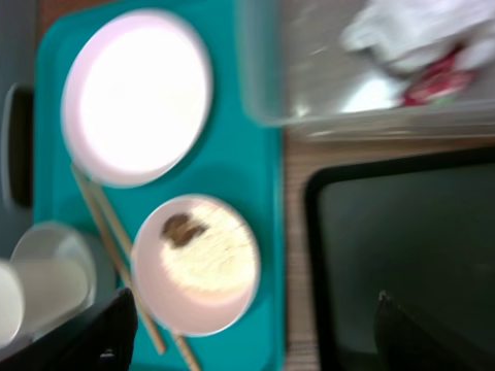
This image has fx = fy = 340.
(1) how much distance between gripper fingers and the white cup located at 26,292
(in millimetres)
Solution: 306 mm
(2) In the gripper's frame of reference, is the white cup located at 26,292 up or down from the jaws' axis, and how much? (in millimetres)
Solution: down: 147 mm
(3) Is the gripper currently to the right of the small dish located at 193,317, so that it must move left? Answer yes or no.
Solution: yes
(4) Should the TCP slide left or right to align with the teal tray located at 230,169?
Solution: left
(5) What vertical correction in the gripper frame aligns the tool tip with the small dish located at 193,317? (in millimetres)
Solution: down: 174 mm
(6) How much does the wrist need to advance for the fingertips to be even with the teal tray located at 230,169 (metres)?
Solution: 0.239 m
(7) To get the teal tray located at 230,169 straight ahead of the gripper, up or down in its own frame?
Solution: down
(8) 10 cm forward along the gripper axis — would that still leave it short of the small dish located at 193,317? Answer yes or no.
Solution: yes
